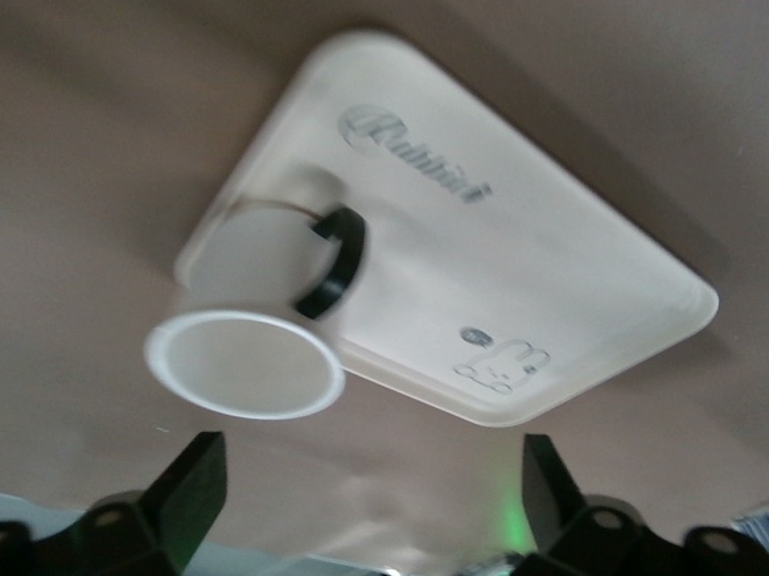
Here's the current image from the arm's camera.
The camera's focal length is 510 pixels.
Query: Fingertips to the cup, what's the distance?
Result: 16.6 cm
